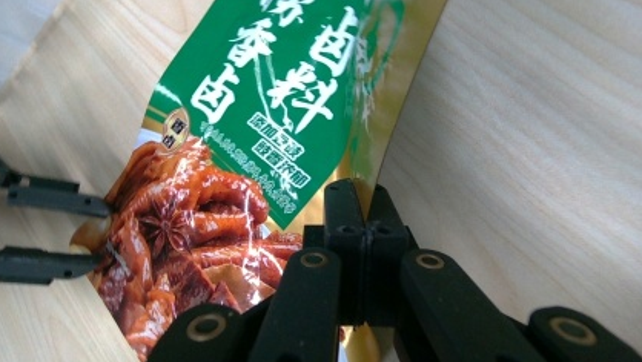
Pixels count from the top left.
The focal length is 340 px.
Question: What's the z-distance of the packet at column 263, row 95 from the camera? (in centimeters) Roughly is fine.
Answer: Approximately 14 cm.

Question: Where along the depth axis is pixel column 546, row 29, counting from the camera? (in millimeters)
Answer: Pixel column 546, row 29 sits about 116 mm away.

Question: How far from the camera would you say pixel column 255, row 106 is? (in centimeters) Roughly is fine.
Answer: Roughly 14 cm.

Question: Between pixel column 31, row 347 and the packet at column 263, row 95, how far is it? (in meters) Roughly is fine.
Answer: Somewhere around 0.20 m.

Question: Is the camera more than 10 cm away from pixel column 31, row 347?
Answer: Yes

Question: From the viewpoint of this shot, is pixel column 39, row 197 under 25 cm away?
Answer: Yes

